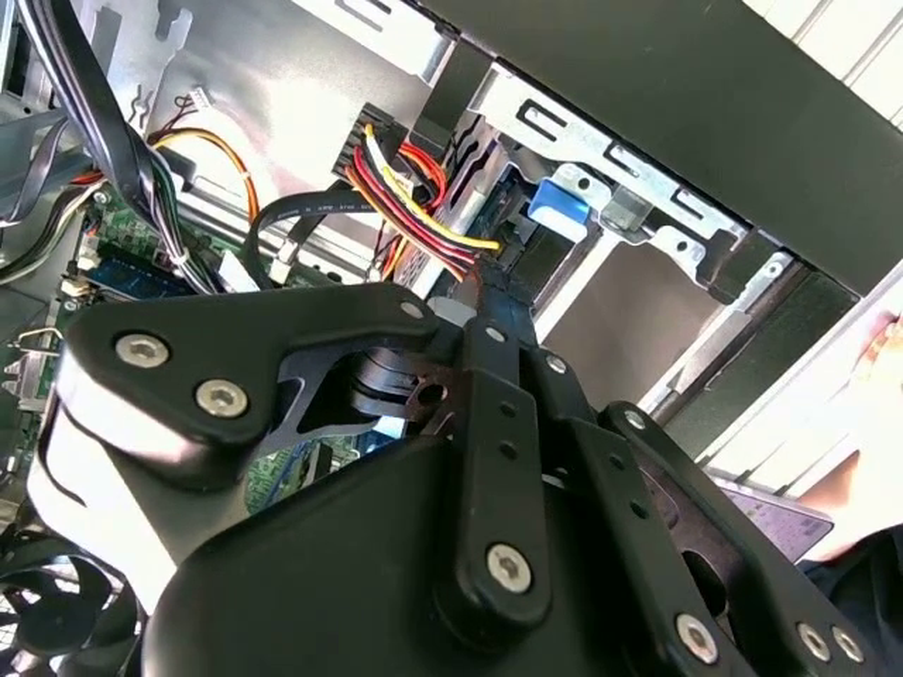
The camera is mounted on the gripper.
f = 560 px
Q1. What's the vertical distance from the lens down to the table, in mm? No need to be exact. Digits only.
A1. 307

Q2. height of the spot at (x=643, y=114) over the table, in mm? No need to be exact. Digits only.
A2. 173

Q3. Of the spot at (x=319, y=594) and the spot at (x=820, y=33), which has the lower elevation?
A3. spot at (x=820, y=33)

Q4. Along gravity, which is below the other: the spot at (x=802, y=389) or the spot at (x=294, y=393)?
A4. spot at (x=802, y=389)

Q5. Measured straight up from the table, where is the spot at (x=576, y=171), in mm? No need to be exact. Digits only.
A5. 159

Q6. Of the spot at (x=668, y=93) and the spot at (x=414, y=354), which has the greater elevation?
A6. spot at (x=414, y=354)

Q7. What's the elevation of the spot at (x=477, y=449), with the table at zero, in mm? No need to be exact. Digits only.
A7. 247

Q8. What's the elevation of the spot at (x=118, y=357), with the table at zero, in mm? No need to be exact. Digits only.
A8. 247

